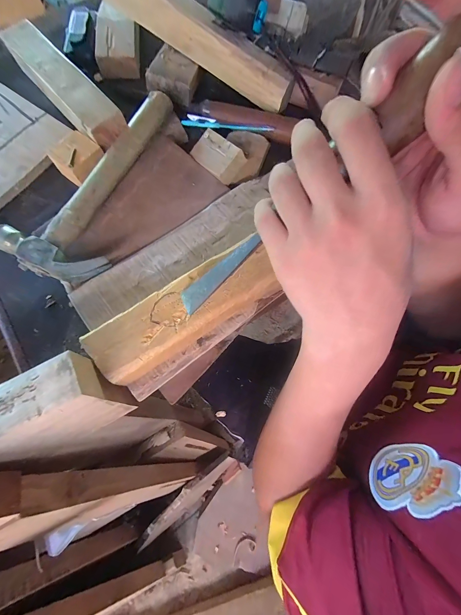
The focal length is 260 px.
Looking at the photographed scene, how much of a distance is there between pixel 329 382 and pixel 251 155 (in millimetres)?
320

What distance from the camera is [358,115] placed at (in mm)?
127

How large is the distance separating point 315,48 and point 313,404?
47.8 centimetres

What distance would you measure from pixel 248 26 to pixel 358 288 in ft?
1.333

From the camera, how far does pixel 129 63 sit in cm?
40.1

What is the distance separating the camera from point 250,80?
37.4cm

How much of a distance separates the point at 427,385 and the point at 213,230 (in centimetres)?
28.5

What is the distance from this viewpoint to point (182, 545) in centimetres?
77.7

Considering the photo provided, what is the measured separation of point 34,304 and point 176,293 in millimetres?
197

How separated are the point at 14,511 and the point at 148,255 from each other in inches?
9.90

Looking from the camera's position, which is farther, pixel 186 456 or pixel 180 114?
pixel 186 456

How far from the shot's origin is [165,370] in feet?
0.836

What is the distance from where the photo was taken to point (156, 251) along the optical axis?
0.295 meters

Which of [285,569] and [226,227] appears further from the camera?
[226,227]

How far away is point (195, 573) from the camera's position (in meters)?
0.769

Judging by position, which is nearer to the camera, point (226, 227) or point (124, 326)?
point (124, 326)

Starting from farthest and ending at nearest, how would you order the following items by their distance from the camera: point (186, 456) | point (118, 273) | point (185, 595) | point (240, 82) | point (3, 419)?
point (185, 595)
point (186, 456)
point (240, 82)
point (118, 273)
point (3, 419)

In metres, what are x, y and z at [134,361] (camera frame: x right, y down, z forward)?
(-0.082, 0.047, 0.219)

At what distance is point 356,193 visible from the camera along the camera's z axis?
134 mm

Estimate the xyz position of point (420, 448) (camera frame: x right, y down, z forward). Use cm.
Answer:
(14.5, 10.8, 19.2)

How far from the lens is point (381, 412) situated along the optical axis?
0.298 meters

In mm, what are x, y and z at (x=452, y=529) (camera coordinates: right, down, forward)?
(118, 119, 132)

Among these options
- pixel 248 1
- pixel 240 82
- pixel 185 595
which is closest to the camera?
pixel 248 1
